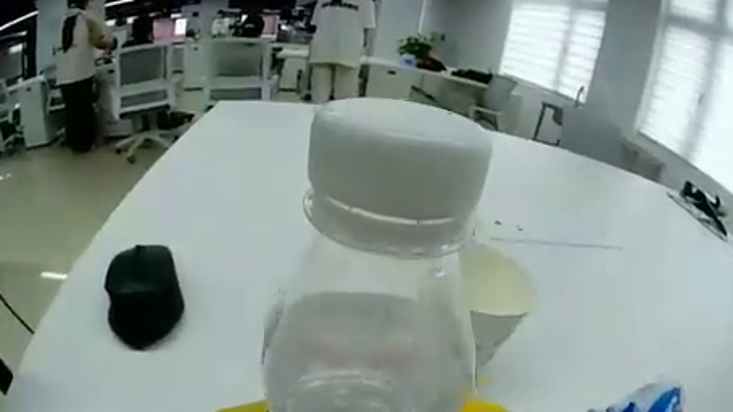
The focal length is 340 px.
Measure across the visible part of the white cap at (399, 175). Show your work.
True size ≈ 3.1 cm
Endpoints: (309, 167), (483, 184)
Size in pixels = √((483 − 309)² + (184 − 167)²) = 175 px
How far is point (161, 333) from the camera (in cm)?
20.5
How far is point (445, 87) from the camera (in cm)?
331.7
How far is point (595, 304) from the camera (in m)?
0.312
